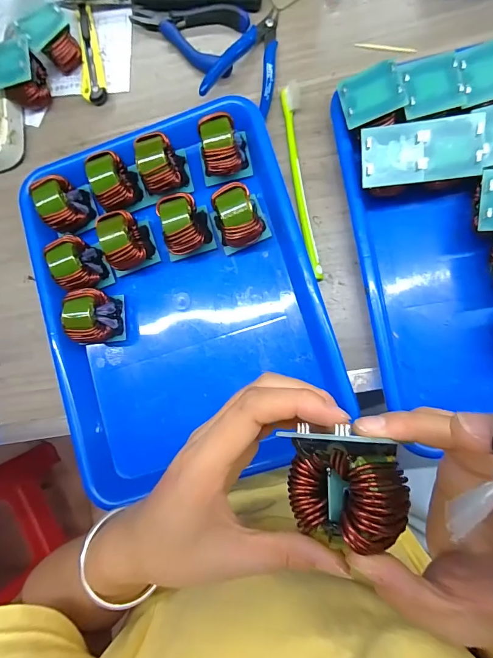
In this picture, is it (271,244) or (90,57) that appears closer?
(271,244)

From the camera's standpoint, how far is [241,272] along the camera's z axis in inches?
13.15

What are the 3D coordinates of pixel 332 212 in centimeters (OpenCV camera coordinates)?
(8.1, -10.9, 33.0)

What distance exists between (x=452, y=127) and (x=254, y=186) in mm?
167

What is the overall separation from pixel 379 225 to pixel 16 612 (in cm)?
37.7

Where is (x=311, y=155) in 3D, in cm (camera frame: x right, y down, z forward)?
(6.3, -16.6, 33.7)

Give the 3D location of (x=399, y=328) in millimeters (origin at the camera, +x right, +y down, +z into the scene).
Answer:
(134, -1, 306)

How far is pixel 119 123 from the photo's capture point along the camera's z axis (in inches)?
14.81

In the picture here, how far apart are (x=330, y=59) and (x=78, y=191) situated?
0.922 ft

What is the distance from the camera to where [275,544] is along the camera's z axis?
15.2cm

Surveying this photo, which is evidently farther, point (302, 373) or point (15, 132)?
point (15, 132)

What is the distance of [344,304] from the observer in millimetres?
321

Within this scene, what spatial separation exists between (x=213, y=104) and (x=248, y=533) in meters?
0.345

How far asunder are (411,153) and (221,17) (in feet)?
0.822

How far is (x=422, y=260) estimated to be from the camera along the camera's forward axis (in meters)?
0.315

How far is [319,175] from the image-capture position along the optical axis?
1.097 ft

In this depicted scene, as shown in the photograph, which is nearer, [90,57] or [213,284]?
[213,284]

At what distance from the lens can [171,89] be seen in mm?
371

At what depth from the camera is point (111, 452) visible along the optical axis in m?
0.331

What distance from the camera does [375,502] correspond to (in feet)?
0.442

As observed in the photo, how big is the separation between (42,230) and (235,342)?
0.223 m
